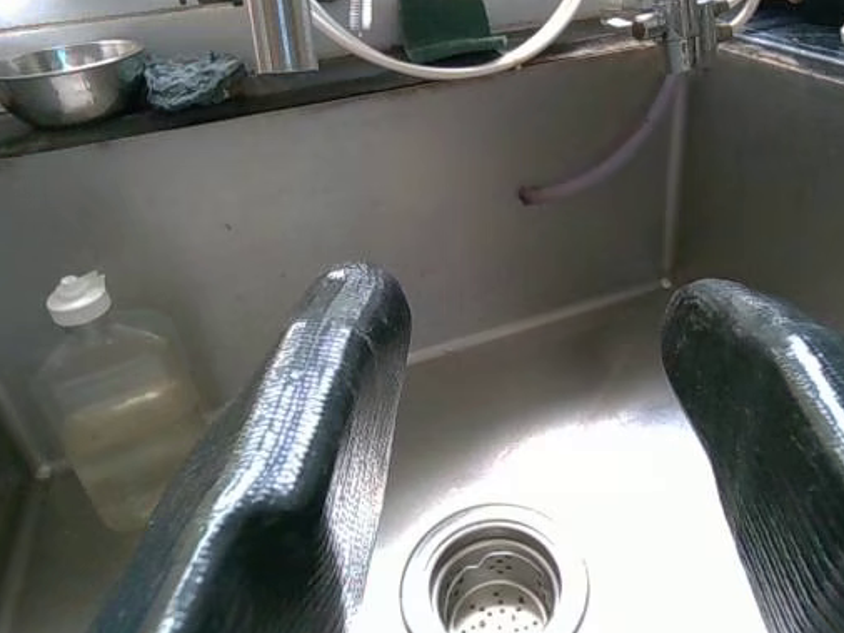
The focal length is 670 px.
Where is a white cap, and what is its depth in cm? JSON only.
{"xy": [79, 301], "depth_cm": 35.3}
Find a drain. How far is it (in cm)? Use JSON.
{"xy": [494, 588], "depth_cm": 40.5}
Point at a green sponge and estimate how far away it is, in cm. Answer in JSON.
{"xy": [446, 25], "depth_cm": 47.1}
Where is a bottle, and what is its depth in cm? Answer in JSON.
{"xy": [115, 388], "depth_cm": 38.2}
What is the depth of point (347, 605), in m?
0.07
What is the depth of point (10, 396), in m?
0.43
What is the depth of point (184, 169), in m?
0.41
